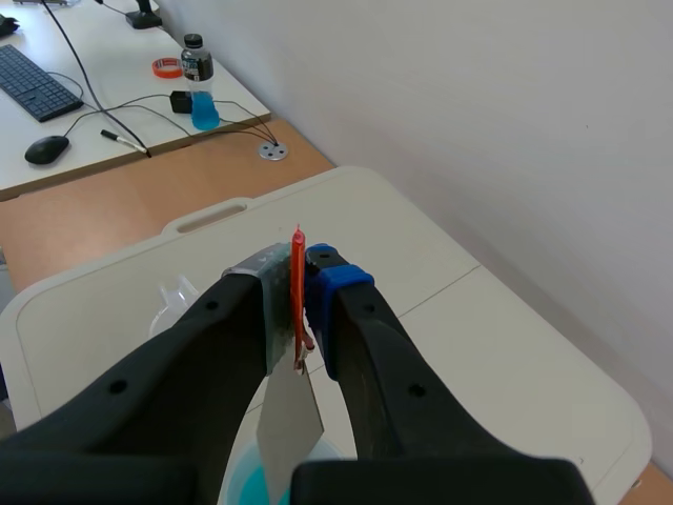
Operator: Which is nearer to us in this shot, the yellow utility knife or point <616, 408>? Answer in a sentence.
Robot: I don't see the yellow utility knife anywhere in the frame.
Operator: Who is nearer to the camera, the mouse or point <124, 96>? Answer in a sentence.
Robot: Of the mouse and point <124, 96>, the lower depth value goes to the mouse.
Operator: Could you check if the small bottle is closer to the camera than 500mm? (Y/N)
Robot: N
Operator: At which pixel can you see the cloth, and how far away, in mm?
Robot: I can't tell, because I don't see any cloth.
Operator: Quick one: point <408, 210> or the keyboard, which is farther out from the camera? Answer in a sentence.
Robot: Between the keyboard and point <408, 210>, the greater distance from the camera belongs to the keyboard.
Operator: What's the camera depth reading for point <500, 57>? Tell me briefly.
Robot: From the lens, point <500, 57> is about 574mm away.
